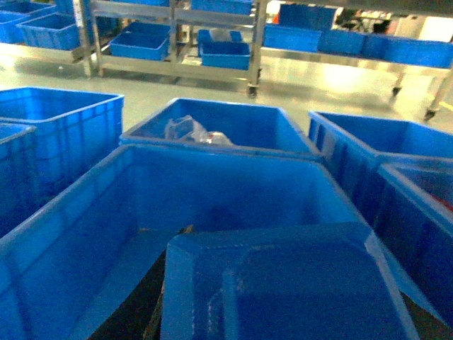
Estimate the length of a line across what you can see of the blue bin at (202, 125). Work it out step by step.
Actual span ≈ 34.1 cm
Opposite edges: (144, 120), (304, 135)
Span in the image = √((304 − 144)² + (135 − 120)²) = 161 px
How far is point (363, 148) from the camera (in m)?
0.526
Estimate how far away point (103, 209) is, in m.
0.370
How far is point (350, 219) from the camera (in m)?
0.322
